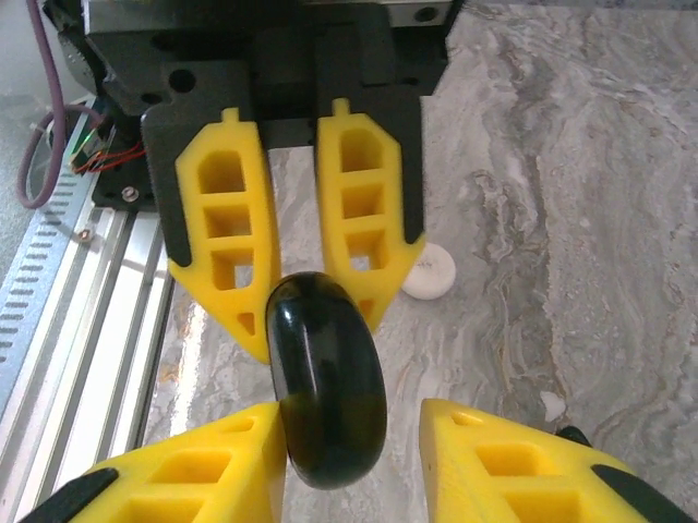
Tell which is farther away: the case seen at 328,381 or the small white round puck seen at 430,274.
small white round puck
